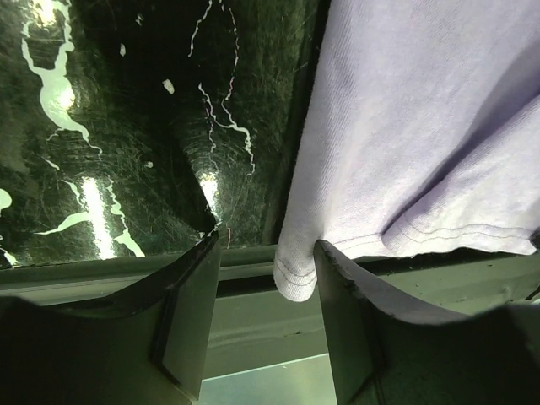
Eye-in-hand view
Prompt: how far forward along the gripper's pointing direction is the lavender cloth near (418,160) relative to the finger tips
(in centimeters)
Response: Roughly 2.8 cm ahead of the tips.

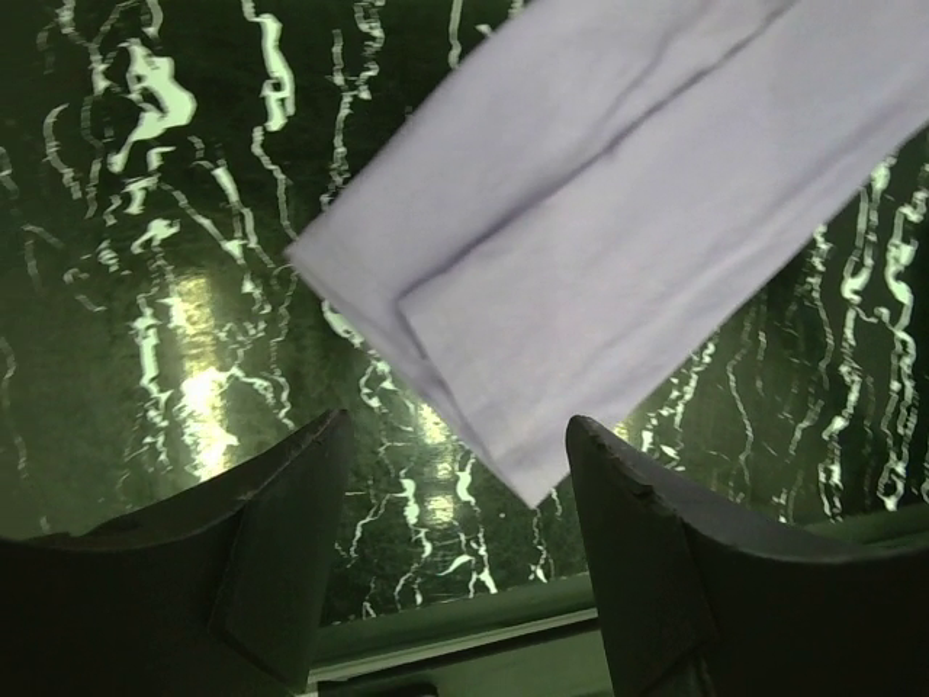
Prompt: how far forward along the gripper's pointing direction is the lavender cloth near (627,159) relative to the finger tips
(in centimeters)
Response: Roughly 21.3 cm ahead of the tips.

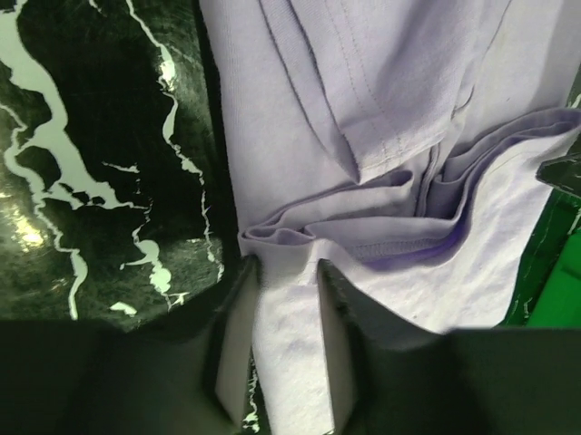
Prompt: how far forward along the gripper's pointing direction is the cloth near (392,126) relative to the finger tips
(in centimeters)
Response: Roughly 3.7 cm ahead of the tips.

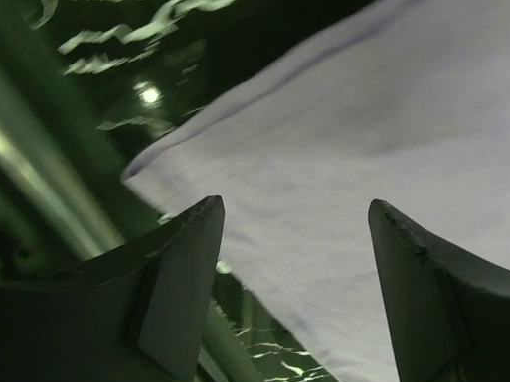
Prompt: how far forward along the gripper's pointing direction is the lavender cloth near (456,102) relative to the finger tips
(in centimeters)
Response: Roughly 4.5 cm ahead of the tips.

